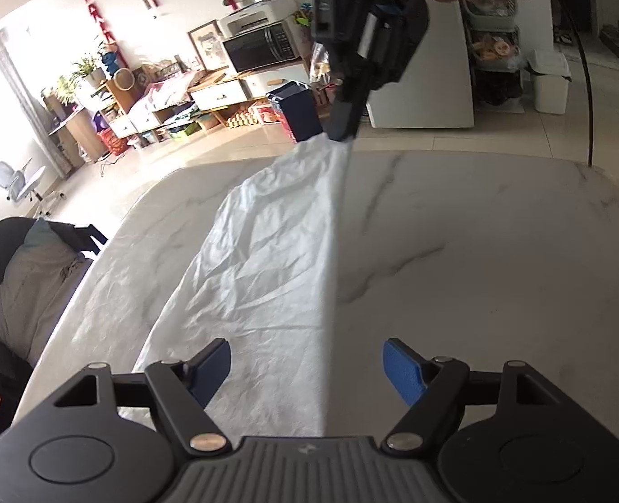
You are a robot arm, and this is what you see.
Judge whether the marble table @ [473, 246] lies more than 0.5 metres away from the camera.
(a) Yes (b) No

b

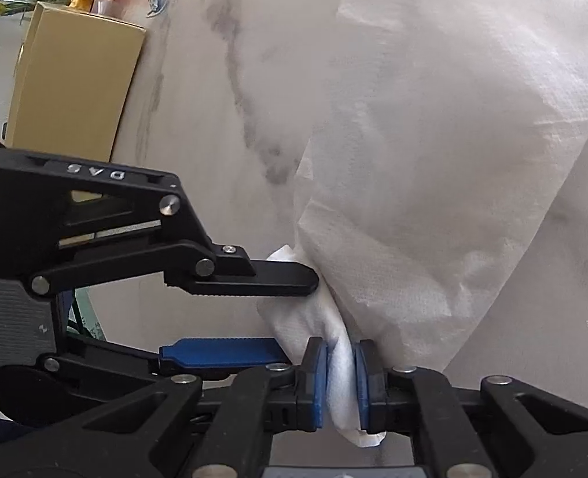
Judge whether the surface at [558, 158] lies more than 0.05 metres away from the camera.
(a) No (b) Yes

b

